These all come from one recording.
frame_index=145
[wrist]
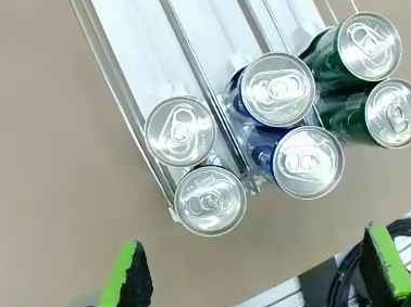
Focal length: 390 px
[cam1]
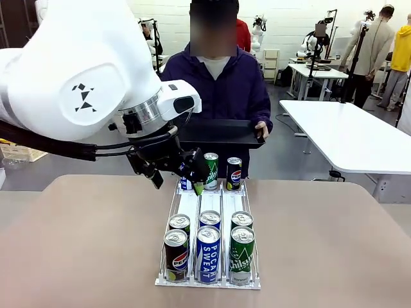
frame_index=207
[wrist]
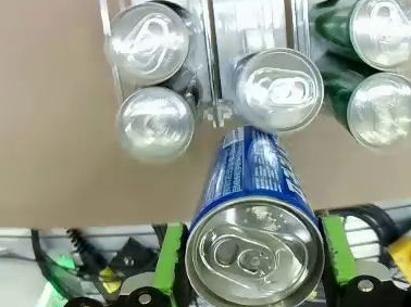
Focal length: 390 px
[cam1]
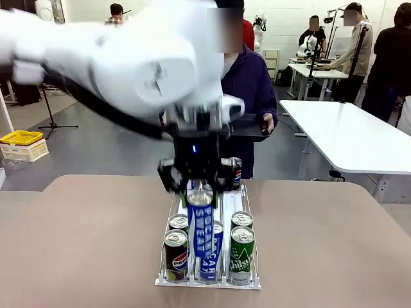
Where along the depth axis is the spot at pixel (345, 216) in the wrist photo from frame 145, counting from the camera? Looks like 41cm.
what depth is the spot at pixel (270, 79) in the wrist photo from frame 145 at About 26cm.
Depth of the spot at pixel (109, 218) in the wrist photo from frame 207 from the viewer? Its depth is about 43cm.
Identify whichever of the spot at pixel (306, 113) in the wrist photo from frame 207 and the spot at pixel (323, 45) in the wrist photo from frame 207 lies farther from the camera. The spot at pixel (323, 45) in the wrist photo from frame 207.
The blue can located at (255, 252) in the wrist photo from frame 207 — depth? About 13cm from the camera.
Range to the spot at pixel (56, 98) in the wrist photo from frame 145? Depth: 39cm.
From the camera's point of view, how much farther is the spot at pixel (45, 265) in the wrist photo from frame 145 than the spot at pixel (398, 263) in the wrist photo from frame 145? That's about 30cm.
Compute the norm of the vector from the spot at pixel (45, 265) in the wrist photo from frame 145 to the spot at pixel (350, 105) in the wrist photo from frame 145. Estimated: 36cm.
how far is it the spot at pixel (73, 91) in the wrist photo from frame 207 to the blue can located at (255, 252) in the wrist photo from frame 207 That's roughly 31cm.
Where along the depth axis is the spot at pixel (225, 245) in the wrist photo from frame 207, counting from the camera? The spot at pixel (225, 245) in the wrist photo from frame 207 sits about 13cm away.
